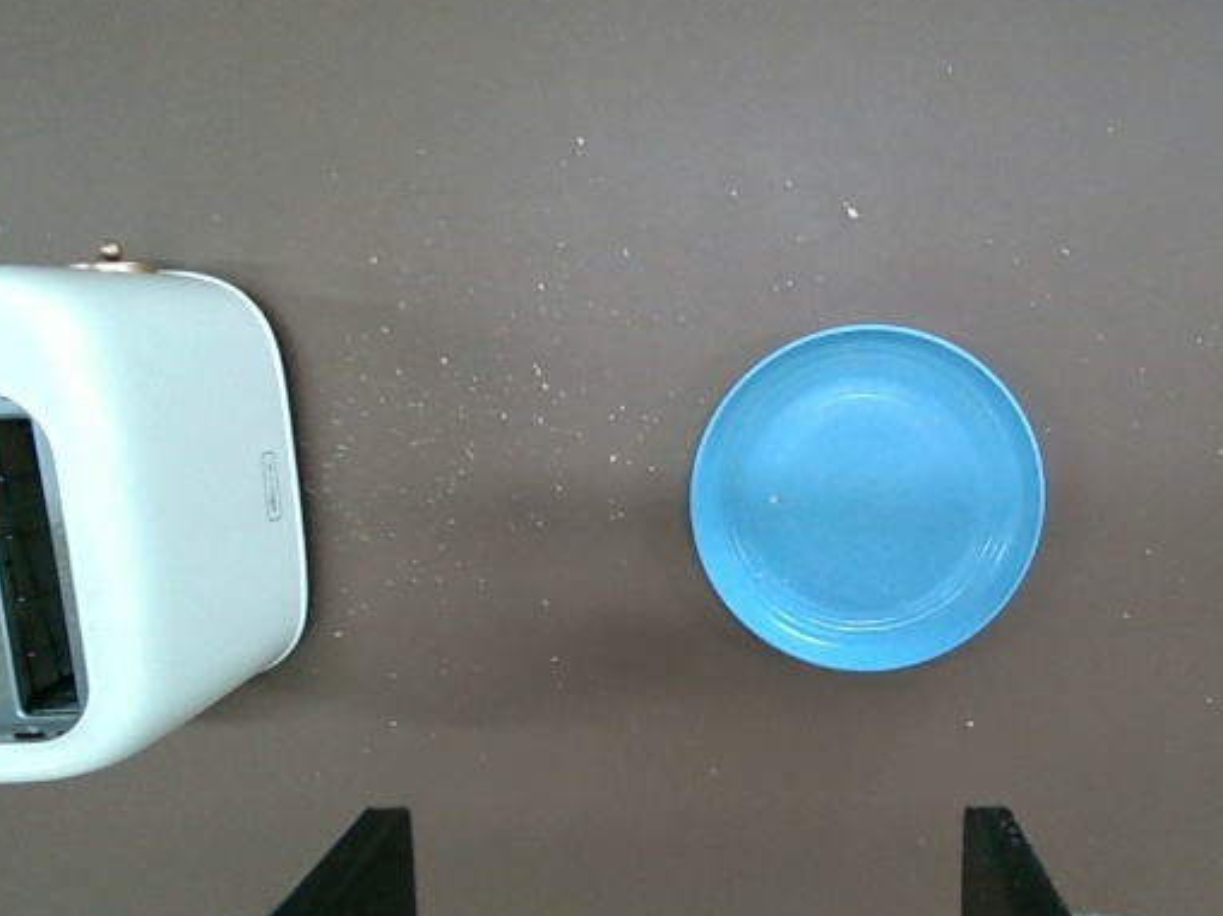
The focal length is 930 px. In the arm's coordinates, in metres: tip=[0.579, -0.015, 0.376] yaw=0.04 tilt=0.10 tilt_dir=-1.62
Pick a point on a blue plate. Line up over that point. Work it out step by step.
Blue plate: at (868, 489)
Where the gripper would land: (738, 459)
Gap right in the image ≈ 0.074 m
Gap up in the image ≈ -0.019 m
Image right, in the arm's axes = (cos(yaw), sin(yaw)) = (cos(0.04), sin(0.04)) = (0.999, 0.040)
Image up, in the arm's axes = (-sin(yaw), cos(yaw)) = (-0.040, 0.999)
Move = gap right × image right + gap up × image up = 0.074 × (0.999, 0.040) + (-0.019) × (-0.040, 0.999) = (0.075, -0.016) m
Target = tip + move = (0.579, -0.015) + (0.075, -0.016) = (0.654, -0.031) m
Distance to move = √(0.075² + (-0.016)²) = 0.077 m
Lined up before the move (within 0.02 m)? 0.077 ≥ 0.02, so no
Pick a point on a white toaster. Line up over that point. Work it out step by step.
White toaster: at (142, 585)
Where the gripper would land: (738, 459)
Gap right in the image ≈ -0.252 m
Gap up in the image ≈ -0.025 m
Image right, in the arm's axes = (cos(yaw), sin(yaw)) = (cos(0.04), sin(0.04)) = (0.999, 0.040)
Image up, in the arm's axes = (-sin(yaw), cos(yaw)) = (-0.040, 0.999)
Move = gap right × image right + gap up × image up = -0.252 × (0.999, 0.040) + (-0.025) × (-0.040, 0.999) = (-0.251, -0.035) m
Target = tip + move = (0.579, -0.015) + (-0.251, -0.035) = (0.328, -0.050) m
Distance to move = √((-0.251)² + (-0.035)²) = 0.253 m
Lined up before the move (within 0.02 m)? 0.253 ≥ 0.02, so no
